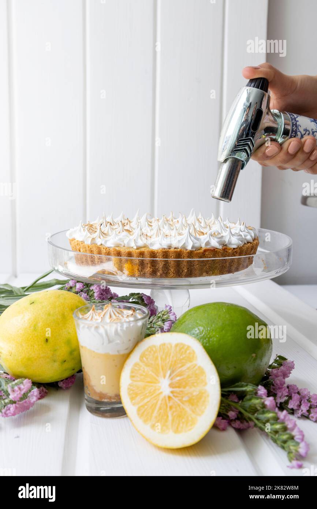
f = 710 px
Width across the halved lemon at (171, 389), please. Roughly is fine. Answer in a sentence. From the image, the width of the halved lemon at (171, 389) is estimated at 8 centimeters.
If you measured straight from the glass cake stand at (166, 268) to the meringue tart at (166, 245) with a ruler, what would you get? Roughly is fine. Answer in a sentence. The vector from the glass cake stand at (166, 268) to the meringue tart at (166, 245) has a length of 4 centimeters.
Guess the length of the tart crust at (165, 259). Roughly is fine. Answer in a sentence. Judging from the image, the tart crust at (165, 259) is about 18 centimeters long.
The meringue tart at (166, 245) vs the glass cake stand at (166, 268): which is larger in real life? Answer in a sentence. Physically, out of the meringue tart at (166, 245) and the glass cake stand at (166, 268), the larger is the glass cake stand.
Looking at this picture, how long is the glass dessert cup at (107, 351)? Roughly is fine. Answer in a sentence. The span of the glass dessert cup at (107, 351) along its longest direction is 9 centimeters.
